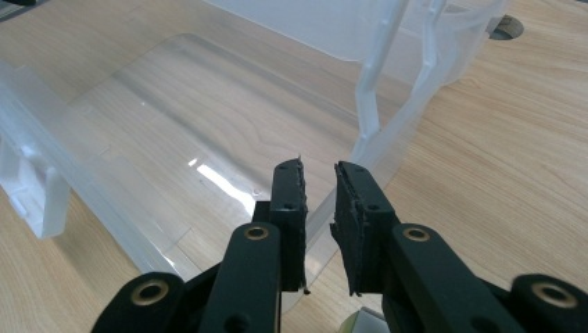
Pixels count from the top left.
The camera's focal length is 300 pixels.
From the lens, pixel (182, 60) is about 0.335m away.
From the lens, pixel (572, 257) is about 0.188m away.
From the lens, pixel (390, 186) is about 0.226m away.
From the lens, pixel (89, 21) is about 0.404m away.
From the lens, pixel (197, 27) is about 0.371m away.
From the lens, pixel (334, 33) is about 0.314m away.
